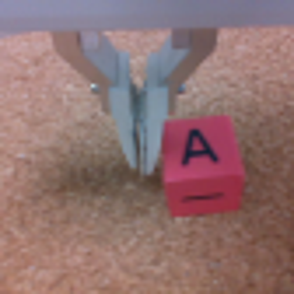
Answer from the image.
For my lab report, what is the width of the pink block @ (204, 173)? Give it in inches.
Roughly 1.3 in.

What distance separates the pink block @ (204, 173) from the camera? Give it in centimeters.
Roughly 16.0 cm.

